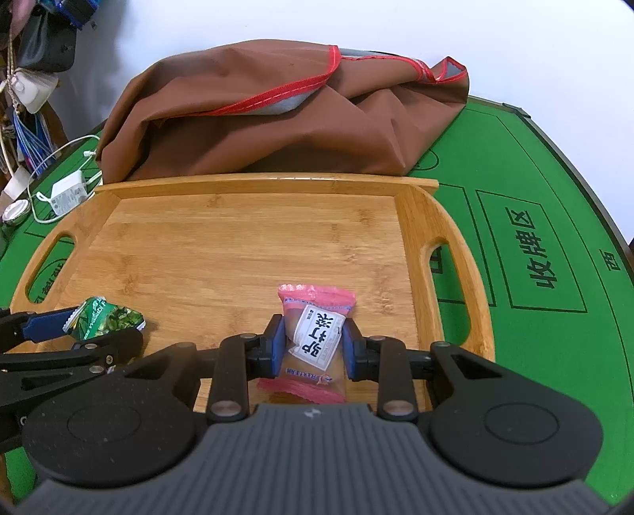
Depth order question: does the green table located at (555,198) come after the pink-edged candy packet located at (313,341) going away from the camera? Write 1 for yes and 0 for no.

1

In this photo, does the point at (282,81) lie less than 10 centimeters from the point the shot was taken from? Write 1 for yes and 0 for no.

0

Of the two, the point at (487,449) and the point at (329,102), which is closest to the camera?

The point at (487,449).

